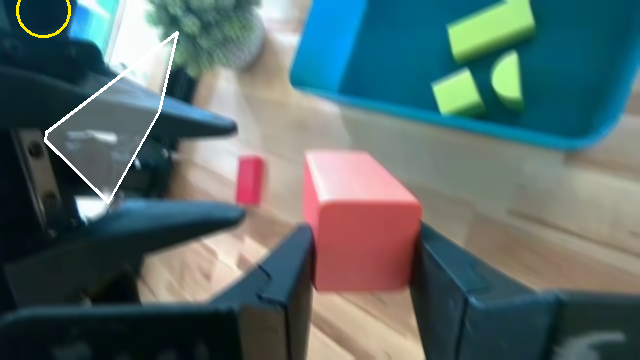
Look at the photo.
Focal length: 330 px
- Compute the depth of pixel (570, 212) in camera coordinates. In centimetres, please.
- 23.1 cm.
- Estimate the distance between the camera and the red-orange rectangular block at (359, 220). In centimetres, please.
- 8.9 cm.
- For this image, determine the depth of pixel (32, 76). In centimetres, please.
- 11.2 cm.
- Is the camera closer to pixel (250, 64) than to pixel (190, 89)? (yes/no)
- Yes.
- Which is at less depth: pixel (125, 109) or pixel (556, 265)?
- Pixel (125, 109).
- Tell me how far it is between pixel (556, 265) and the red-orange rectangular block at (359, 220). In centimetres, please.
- 21.7 cm.
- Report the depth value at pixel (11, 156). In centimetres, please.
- 11.8 cm.
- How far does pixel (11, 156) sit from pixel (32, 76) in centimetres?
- 3.1 cm.
